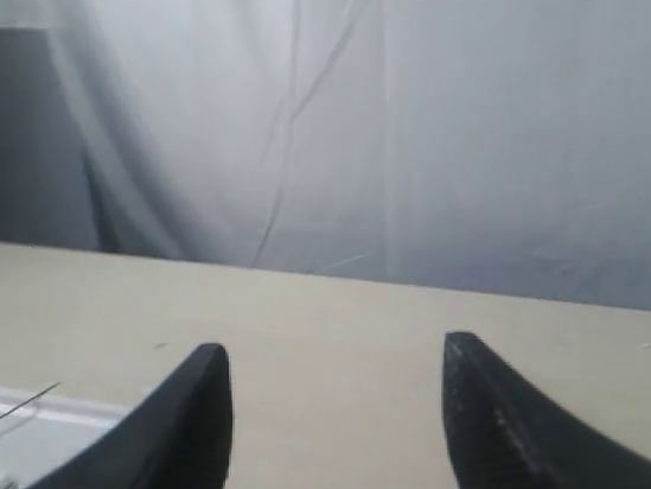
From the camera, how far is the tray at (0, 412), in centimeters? 56.1 cm
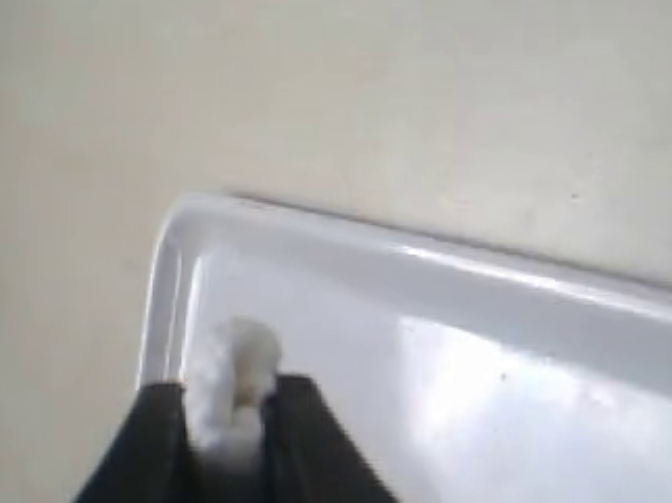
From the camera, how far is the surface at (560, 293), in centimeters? 20.5 cm
